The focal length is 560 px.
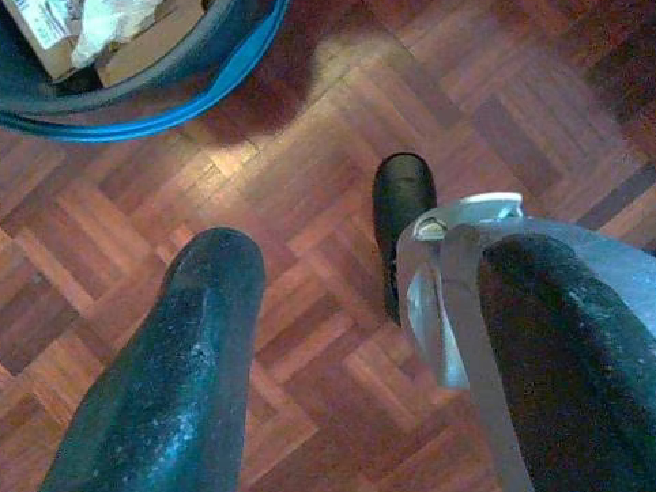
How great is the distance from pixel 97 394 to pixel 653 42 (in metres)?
0.696

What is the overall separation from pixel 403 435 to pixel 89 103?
512 mm

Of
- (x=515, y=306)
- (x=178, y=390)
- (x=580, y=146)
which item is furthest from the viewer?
(x=580, y=146)

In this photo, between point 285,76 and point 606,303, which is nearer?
point 606,303

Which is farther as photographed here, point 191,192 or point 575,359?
point 191,192

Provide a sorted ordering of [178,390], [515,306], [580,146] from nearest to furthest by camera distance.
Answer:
[178,390] → [515,306] → [580,146]

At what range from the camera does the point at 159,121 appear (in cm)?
43.5

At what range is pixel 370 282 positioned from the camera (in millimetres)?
642

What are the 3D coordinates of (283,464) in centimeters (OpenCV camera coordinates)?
(-5.6, 26.6, 67.3)

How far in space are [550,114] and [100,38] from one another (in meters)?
0.467

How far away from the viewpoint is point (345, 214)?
63.1 centimetres

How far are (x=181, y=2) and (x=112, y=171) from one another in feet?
0.898

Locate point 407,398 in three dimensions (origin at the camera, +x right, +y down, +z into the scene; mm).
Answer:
(93, 183, 658)

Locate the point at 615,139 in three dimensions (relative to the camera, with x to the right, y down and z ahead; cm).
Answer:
(32.2, -12.0, 60.6)

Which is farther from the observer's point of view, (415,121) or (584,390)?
(415,121)

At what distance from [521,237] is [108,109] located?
1.377 ft

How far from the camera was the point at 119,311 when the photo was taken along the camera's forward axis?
0.659 m

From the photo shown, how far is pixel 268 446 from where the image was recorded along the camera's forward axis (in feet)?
2.201

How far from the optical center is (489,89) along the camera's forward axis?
60.5 cm

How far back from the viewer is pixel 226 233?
0.315 feet

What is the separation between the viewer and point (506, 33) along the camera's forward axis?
59.5cm

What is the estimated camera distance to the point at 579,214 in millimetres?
622

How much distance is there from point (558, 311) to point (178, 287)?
0.052m
